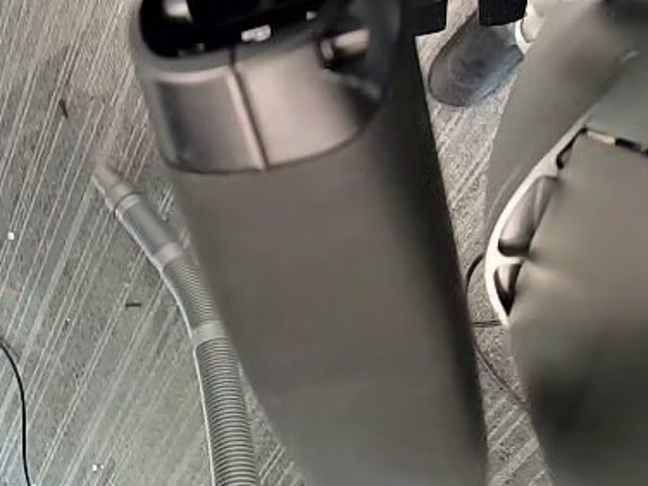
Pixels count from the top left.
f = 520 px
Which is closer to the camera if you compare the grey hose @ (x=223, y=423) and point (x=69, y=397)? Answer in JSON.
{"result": "grey hose @ (x=223, y=423)"}

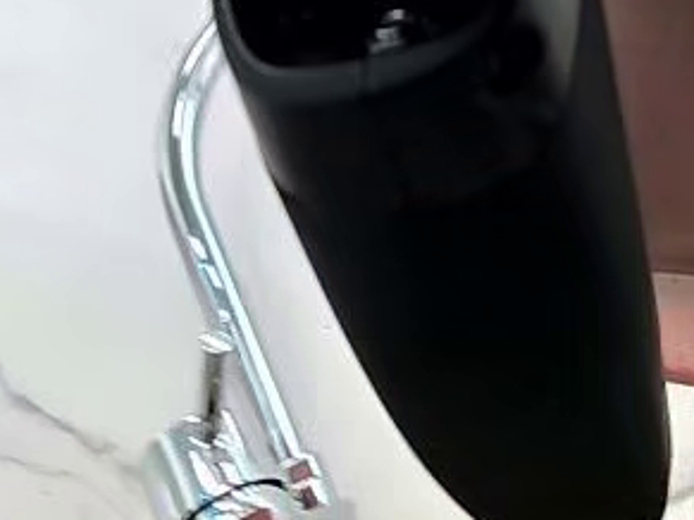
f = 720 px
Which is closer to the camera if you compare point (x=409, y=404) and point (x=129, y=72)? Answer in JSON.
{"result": "point (x=409, y=404)"}

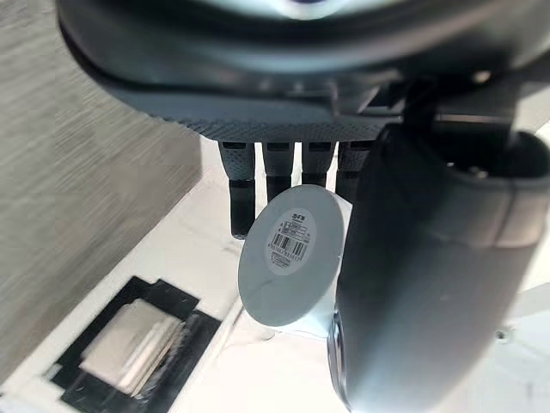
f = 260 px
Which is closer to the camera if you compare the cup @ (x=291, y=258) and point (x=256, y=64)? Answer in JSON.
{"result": "point (x=256, y=64)"}

